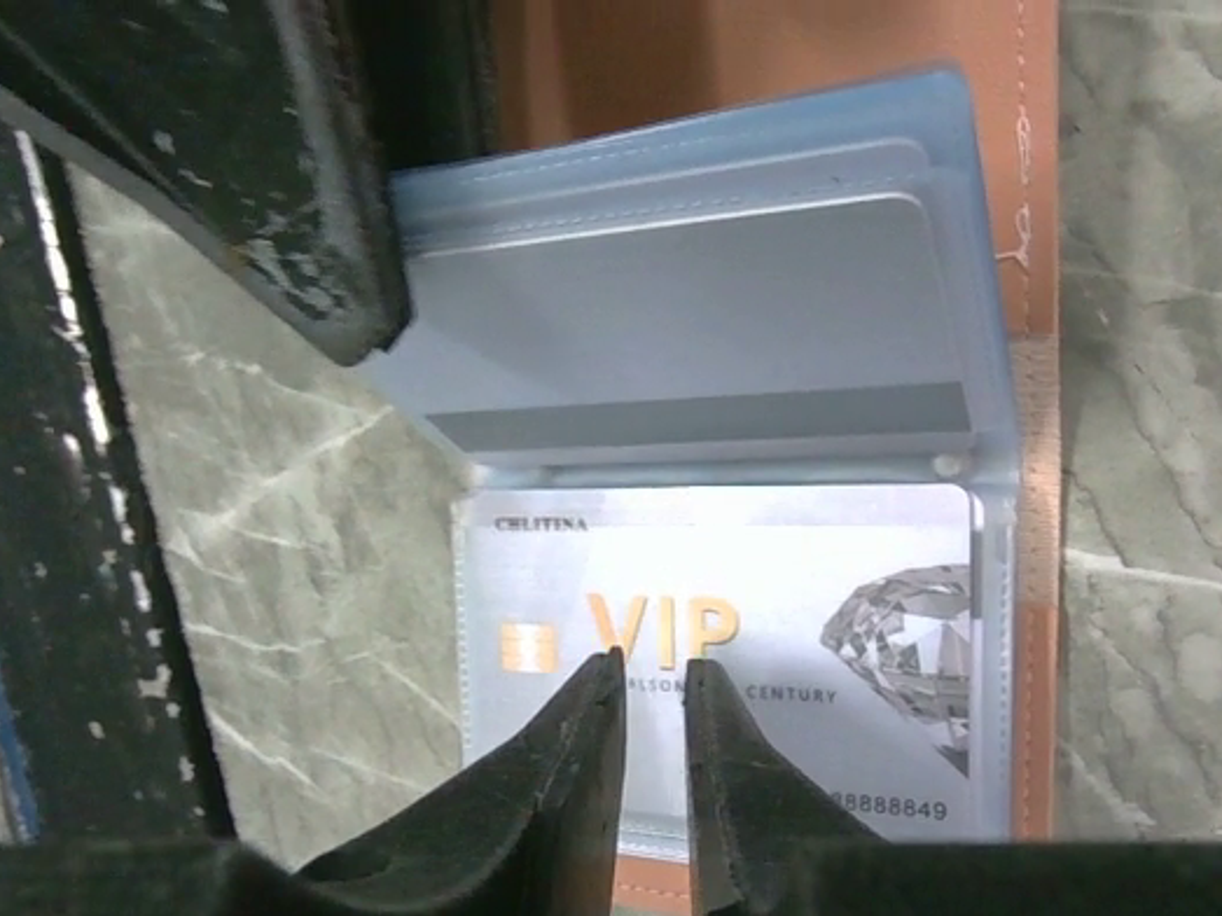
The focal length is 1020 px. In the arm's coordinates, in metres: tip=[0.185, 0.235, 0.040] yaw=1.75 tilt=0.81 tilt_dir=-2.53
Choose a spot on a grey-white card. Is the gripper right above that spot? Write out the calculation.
Grey-white card: at (802, 643)
Going straight down, the gripper lands at: (727, 638)
Offset right in the image ≈ 0.018 m
Offset up in the image ≈ 0.004 m
Image right, in the arm's axes = (cos(yaw), sin(yaw)) = (cos(1.75), sin(1.75)) = (-0.178, 0.984)
Image up, in the arm's axes = (-sin(yaw), cos(yaw)) = (-0.984, -0.178)
Move = offset right × image right + offset up × image up = 0.018 × (-0.178, 0.984) + 0.004 × (-0.984, -0.178) = (-0.007, 0.017) m
Goal = tip + move = (0.185, 0.235) + (-0.007, 0.017) = (0.178, 0.252) m
Distance to move = √((-0.007)² + 0.017²) = 0.018 m
Lined up (within 0.02 m)? 0.018 < 0.02, so yes
